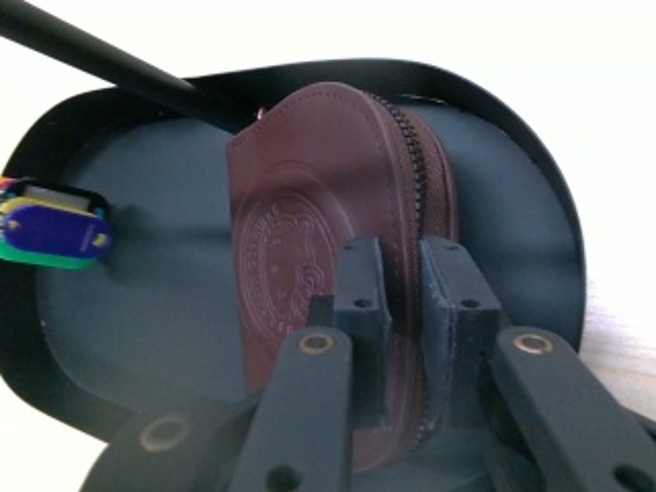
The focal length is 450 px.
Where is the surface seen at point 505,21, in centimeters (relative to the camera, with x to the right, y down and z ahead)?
(6.3, -8.0, 15.3)

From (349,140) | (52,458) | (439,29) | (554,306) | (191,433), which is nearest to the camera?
(191,433)

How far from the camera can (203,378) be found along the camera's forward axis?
201 mm

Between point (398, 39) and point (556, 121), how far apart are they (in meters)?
0.070

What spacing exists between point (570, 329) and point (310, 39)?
6.14 inches

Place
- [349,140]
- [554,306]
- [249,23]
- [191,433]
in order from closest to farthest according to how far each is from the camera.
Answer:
[191,433], [349,140], [554,306], [249,23]

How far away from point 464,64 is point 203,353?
161 millimetres

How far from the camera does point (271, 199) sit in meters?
0.141

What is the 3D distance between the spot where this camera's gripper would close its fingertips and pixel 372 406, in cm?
4.1

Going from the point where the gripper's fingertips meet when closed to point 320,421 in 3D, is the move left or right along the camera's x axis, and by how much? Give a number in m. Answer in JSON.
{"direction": "left", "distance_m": 0.017}

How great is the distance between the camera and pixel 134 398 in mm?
223

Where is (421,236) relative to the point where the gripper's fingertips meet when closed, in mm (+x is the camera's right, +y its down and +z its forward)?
(6, -9, -6)

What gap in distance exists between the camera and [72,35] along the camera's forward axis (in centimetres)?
14.4

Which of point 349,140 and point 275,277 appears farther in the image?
point 275,277

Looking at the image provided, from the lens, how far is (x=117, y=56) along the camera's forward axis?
0.155 m

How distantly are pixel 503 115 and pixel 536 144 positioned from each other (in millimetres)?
16

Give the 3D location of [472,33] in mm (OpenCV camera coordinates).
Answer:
(53, -78, 159)

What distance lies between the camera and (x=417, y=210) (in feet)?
0.340

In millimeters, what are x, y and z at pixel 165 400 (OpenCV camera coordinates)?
(-75, 72, 212)

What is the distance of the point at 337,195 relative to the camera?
11.8cm

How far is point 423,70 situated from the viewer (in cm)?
13.8

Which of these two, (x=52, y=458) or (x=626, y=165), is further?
(x=52, y=458)

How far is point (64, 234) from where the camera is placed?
221mm

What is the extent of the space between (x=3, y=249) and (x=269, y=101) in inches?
5.44

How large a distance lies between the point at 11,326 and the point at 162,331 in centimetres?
10.1

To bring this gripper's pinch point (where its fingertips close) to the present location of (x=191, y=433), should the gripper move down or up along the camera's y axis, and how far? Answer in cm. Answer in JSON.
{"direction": "down", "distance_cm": 1.7}

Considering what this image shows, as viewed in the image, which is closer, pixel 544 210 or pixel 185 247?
pixel 544 210
